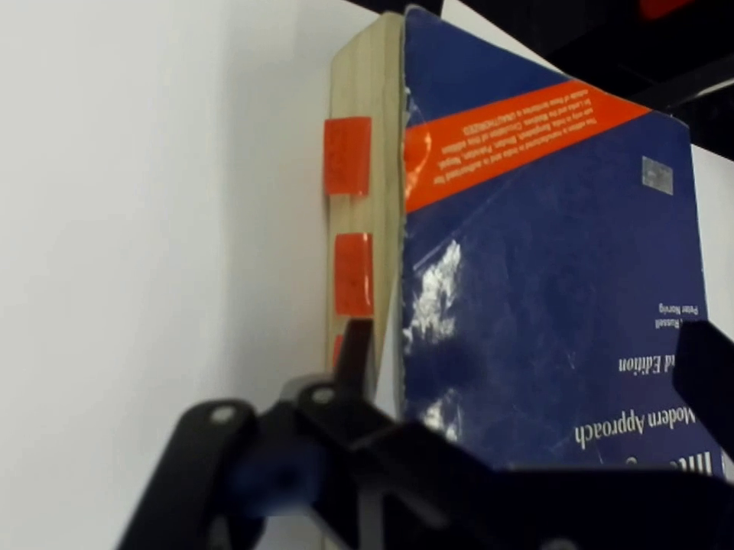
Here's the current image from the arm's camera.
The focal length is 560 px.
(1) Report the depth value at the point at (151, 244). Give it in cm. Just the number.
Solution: 18.2
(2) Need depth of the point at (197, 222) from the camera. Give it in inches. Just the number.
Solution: 7.5
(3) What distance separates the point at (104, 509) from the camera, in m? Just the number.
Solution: 0.167
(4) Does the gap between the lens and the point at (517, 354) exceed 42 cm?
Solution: No.
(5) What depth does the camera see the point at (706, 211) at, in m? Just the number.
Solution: 0.347
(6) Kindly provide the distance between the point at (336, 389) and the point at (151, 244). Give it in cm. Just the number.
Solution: 9.3
